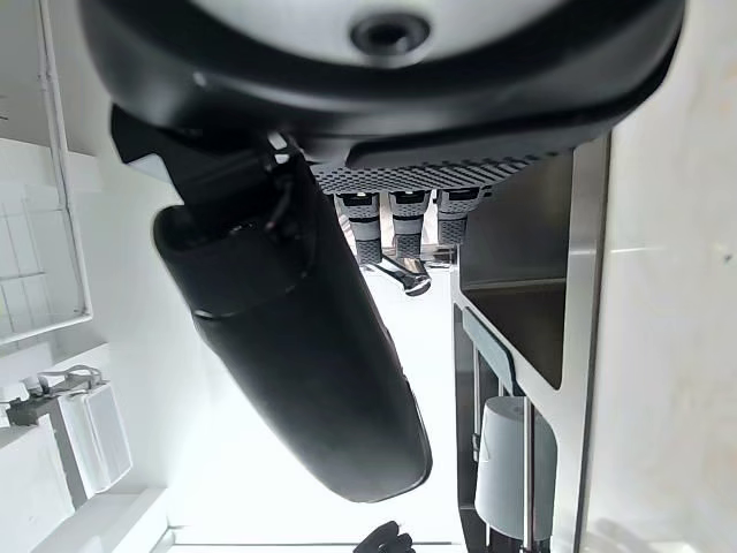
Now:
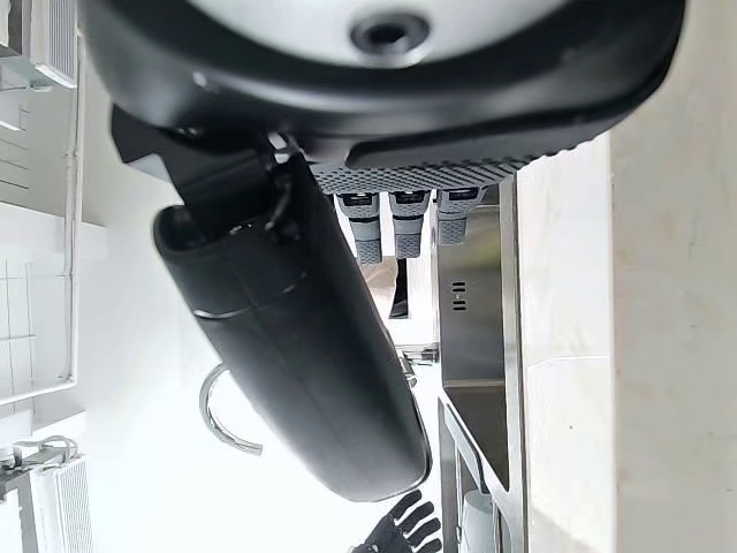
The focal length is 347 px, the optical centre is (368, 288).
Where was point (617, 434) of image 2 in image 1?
out of view
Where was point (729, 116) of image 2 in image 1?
out of view
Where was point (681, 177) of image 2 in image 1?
out of view
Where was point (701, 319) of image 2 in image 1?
out of view
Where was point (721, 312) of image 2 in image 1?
out of view
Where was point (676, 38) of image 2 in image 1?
on the gripper
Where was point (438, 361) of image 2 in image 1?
[456, 262]
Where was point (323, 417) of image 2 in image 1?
moved
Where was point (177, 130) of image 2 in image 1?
on the gripper
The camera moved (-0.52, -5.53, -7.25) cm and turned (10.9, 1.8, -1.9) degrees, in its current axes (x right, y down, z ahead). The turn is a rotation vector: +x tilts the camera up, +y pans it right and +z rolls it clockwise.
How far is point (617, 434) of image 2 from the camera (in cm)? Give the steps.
In image 1: out of view, so can't triangulate
Depth ~ 14.8 cm
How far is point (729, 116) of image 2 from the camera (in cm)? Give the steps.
In image 1: out of view, so can't triangulate
Depth ~ 14.1 cm
